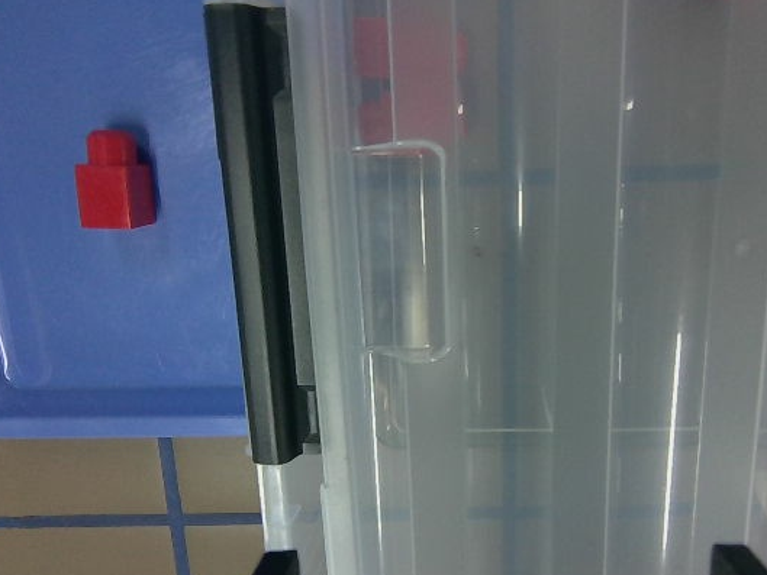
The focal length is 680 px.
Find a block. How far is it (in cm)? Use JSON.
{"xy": [116, 181], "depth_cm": 40.1}
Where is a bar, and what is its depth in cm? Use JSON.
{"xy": [258, 261], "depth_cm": 25.5}
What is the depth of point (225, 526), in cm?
49.6
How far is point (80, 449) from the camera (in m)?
0.48
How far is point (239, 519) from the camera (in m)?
0.49
